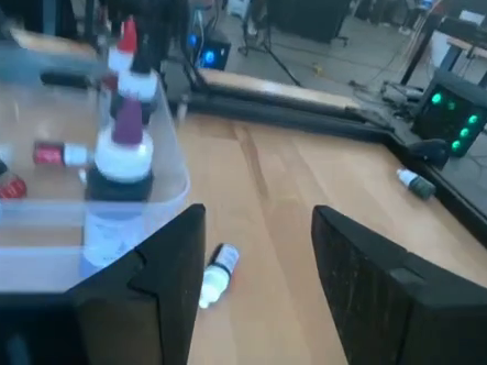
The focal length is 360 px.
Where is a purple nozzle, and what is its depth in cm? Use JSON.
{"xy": [128, 121], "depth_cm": 17.0}
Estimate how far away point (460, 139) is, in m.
3.034
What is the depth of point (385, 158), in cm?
49.5
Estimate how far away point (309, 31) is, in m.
4.558
